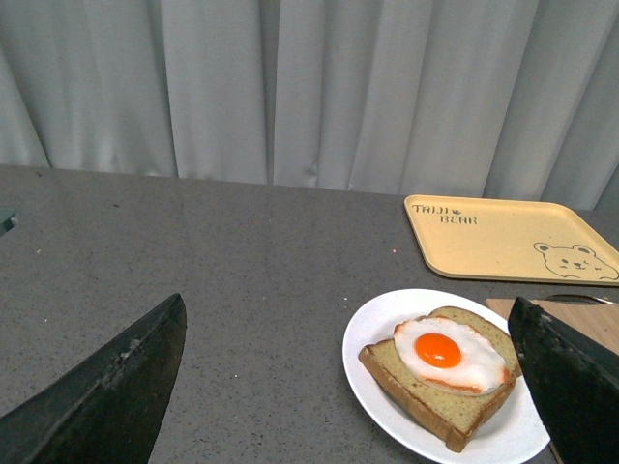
What's the sideways correction so the jaws line up with the egg slice at (446, 353)?
right: 118 mm
What distance along the pointing axis separates the jaws from the egg slice at (446, 353)?
about 178 mm
How much higher or lower than the tool line is the egg slice at (446, 353), as seen by the wrist camera?
down: 206 mm
